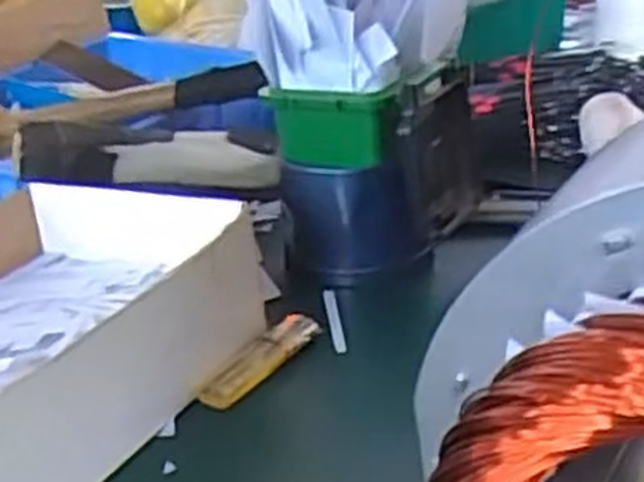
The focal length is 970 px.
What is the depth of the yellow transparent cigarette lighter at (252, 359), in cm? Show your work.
Edges: (205, 407), (311, 318)
True size ≈ 7.6 cm
Size in the image = sqrt((311 - 205)^2 + (407 - 318)^2) = 138 px
Depth = focal length * true size / size in the image = 970 * 7.6 / 138 = 53.4 cm
